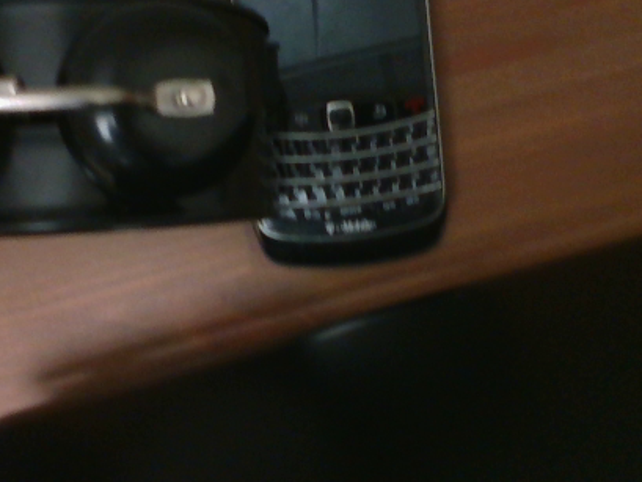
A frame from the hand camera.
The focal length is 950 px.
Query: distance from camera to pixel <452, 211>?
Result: 27.0 centimeters, roughly.
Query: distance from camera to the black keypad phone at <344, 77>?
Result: 25.8 centimeters, roughly.
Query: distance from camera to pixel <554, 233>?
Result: 27.2 centimeters, roughly.
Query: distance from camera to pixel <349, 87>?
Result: 25.9 centimeters, roughly.
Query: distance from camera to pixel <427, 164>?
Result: 26.4 centimeters, roughly.
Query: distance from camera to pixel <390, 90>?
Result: 25.9 centimeters, roughly.
